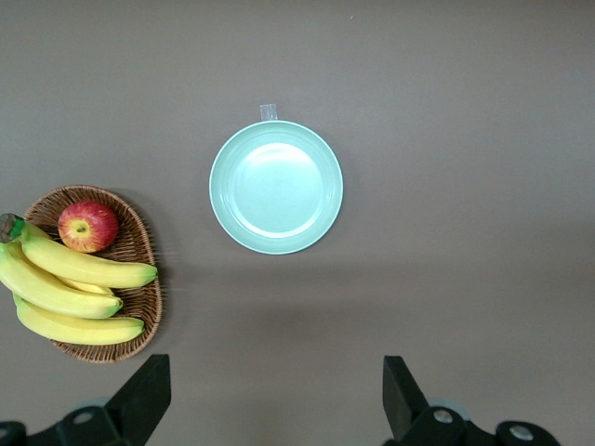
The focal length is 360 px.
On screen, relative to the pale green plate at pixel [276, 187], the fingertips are lower.
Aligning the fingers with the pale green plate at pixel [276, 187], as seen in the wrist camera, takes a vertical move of 3 inches up.
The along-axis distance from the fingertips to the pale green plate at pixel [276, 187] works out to 16 inches.
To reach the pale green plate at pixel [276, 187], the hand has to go left.
